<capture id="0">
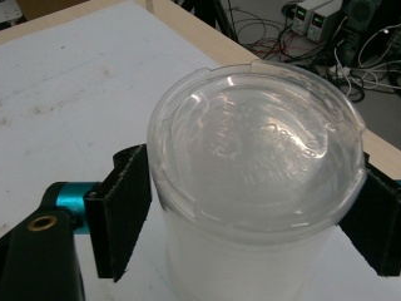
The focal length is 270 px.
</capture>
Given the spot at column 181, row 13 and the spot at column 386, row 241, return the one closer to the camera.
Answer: spot at column 386, row 241
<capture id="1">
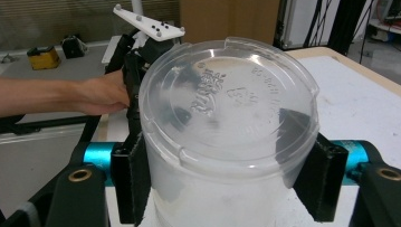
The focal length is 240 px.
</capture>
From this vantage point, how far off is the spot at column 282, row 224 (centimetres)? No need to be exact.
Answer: 25
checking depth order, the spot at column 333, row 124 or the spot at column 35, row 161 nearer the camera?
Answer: spot at column 333, row 124
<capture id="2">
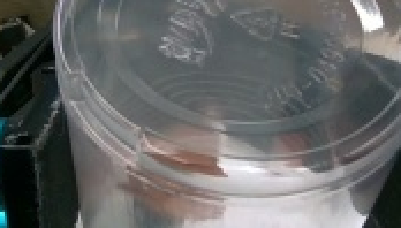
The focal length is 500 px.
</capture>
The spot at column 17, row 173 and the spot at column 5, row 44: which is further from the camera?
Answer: spot at column 5, row 44
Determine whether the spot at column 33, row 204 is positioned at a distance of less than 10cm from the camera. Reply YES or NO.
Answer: YES.
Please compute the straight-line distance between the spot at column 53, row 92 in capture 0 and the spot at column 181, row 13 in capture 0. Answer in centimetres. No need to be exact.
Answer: 28
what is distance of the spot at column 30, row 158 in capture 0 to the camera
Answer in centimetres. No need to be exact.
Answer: 29
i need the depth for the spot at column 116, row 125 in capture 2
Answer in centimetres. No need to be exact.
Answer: 8
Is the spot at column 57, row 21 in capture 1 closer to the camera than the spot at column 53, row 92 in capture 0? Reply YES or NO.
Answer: NO.
